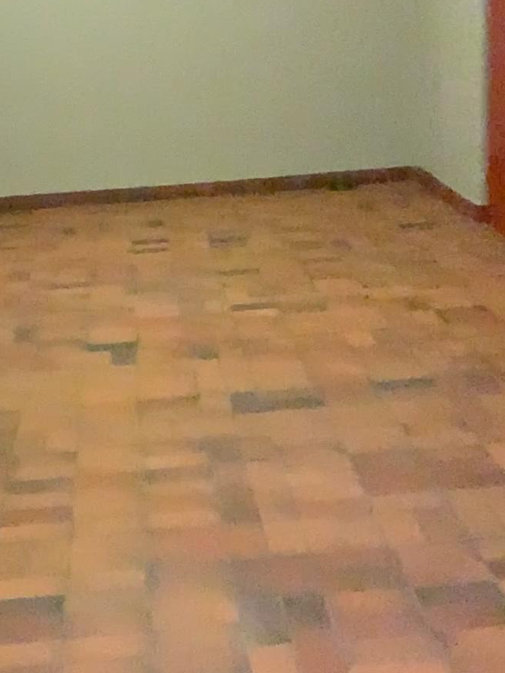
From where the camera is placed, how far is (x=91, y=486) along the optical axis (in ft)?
11.6

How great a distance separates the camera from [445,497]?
3.36m

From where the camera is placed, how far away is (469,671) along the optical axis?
256 centimetres

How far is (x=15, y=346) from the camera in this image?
4.80m

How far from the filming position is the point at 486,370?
14.2ft

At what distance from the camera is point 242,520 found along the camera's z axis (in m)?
3.28

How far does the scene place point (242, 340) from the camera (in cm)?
475

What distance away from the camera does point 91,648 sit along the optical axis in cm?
271

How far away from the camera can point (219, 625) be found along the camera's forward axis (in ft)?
9.12
